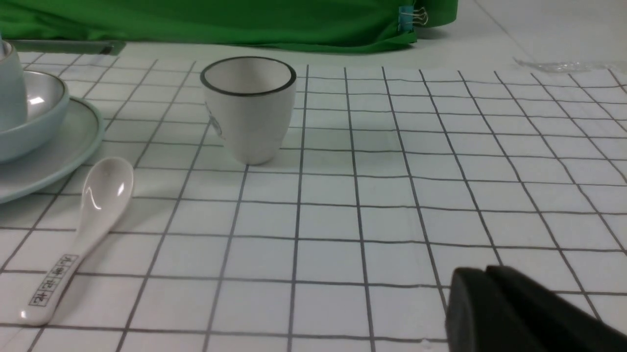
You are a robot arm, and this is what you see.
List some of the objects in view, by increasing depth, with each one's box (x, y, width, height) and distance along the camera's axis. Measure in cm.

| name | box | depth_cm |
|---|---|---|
| white spoon | [20, 157, 114, 169] | 33.4 |
| white cup | [200, 57, 96, 108] | 33.4 |
| light blue cup | [0, 42, 27, 89] | 35.5 |
| light blue plate | [0, 97, 104, 106] | 39.7 |
| light blue bowl | [0, 70, 70, 93] | 39.7 |
| binder clip | [398, 5, 31, 27] | 61.0 |
| green cloth | [0, 0, 458, 53] | 61.1 |

